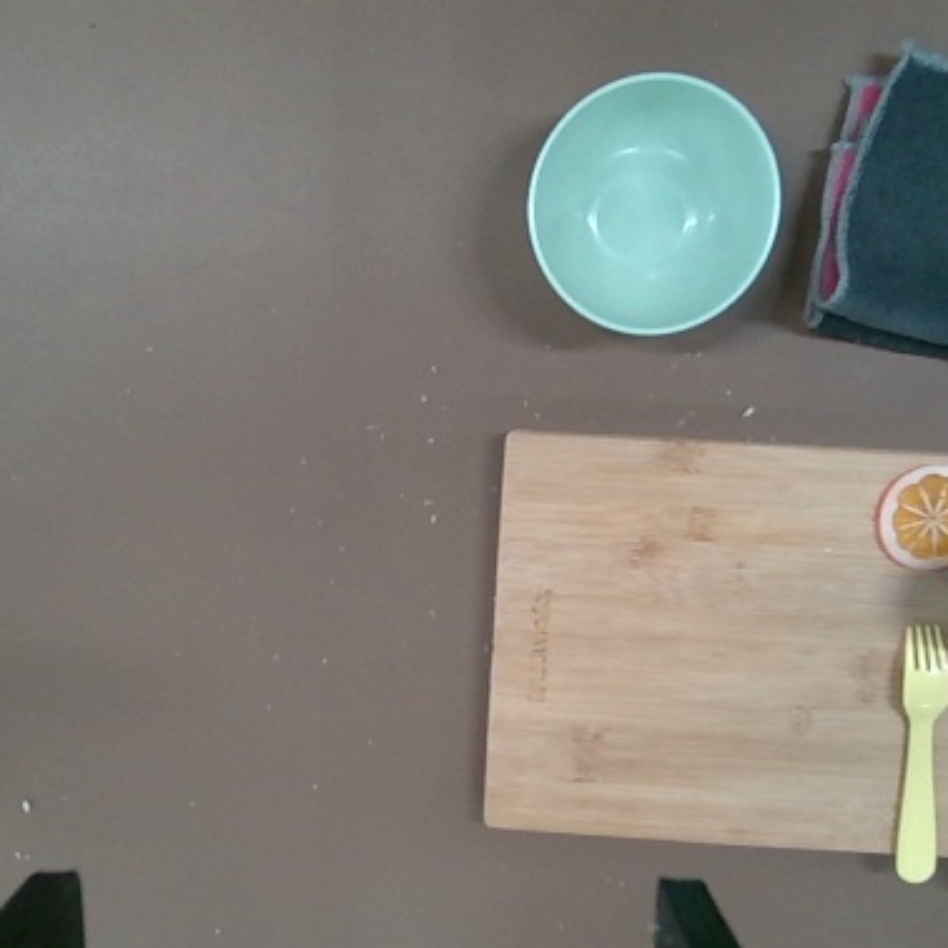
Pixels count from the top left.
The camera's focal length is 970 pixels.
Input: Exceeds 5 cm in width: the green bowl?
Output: yes
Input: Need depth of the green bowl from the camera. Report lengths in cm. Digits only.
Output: 49.6
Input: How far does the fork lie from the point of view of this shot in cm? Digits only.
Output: 54.9
